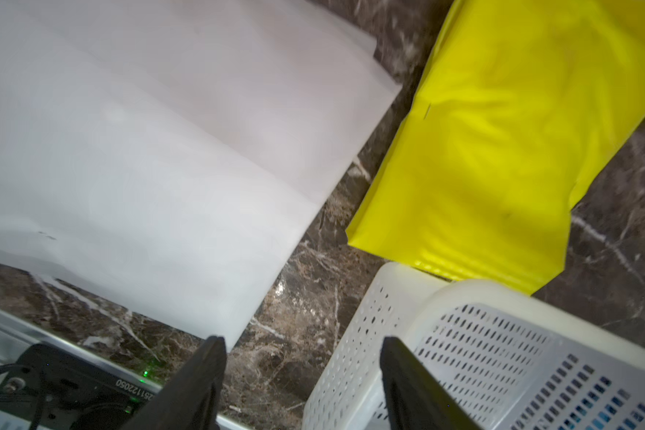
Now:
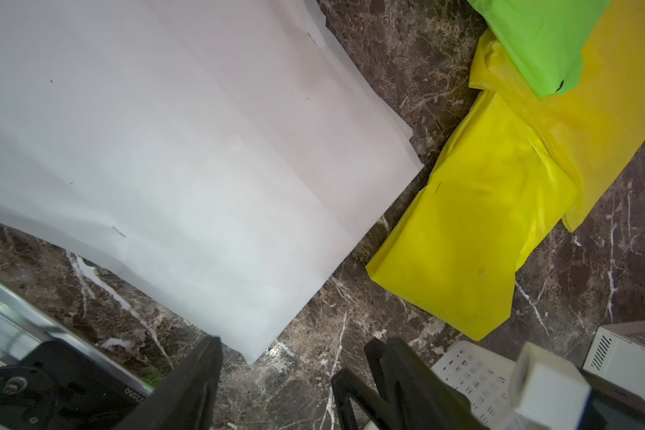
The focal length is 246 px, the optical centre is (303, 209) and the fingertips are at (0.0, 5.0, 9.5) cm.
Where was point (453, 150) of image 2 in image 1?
[441, 52]
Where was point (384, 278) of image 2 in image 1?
[368, 242]
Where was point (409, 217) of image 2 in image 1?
[390, 158]
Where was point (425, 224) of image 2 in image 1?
[413, 165]
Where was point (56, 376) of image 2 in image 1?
[45, 374]
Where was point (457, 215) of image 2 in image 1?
[459, 144]
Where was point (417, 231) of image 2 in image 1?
[402, 176]
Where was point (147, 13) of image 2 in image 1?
out of view
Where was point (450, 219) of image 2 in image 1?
[448, 152]
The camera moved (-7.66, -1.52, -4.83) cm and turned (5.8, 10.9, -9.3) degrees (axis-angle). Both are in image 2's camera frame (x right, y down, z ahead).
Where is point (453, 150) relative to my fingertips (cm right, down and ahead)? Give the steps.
Same point in image 1: (441, 52)
Lens distortion: small
Without the rotation = (441, 52) rotated by (-5.8, -10.9, 9.3) degrees = (398, 114)
Parallax in x = 398 − 453 = -55 px
Pixels from centre = 398 − 303 = 95 px
Depth = (focal length × move right − pixels from centre × move ahead) / parallax = (246 × (-7.66) − 95 × (-4.83)) / (-55) = (-1884.36 − (-458.85)) / (-55) = -1425.51 / (-55) = 25.9 cm
Right of the camera ≈ 15.9 cm
Down from the camera ≈ -5.9 cm
Offset = (right, down, depth) − fingertips = (15.9, -5.9, 25.9) − (0.0, 5.0, 9.5) = (15.9, -10.9, 16.4) cm
Would closing now pinch that exact spot? no
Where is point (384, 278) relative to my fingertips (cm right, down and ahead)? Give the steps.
Same point in image 1: (368, 242)
Lens distortion: small
Without the rotation = (368, 242) rotated by (-5.8, -10.9, 9.3) degrees = (313, 273)
Parallax in x = 313 − 384 = -71 px
Pixels from centre = 313 − 303 = 10 px
Depth = (focal length × move right − pixels from centre × move ahead) / parallax = (246 × (-7.66) − 10 × (-4.83)) / (-71) = (-1884.36 − (-48.3)) / (-71) = -1836.06 / (-71) = 25.9 cm
Right of the camera ≈ 8.5 cm
Down from the camera ≈ 6.8 cm
Offset = (right, down, depth) − fingertips = (8.5, 6.8, 25.9) − (0.0, 5.0, 9.5) = (8.5, 1.8, 16.4) cm
Would closing now pinch that exact spot? no
